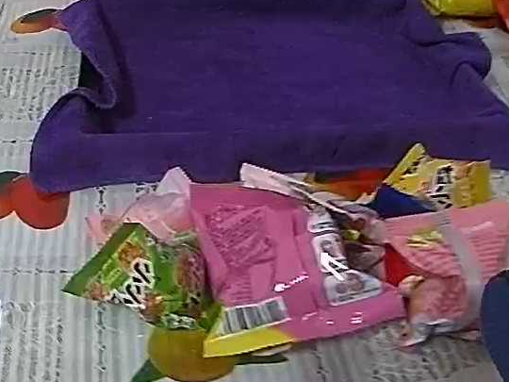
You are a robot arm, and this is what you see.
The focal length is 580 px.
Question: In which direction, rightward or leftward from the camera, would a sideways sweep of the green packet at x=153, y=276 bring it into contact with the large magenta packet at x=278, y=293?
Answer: Rightward.

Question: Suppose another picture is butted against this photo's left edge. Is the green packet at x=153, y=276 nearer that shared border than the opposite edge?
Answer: Yes.

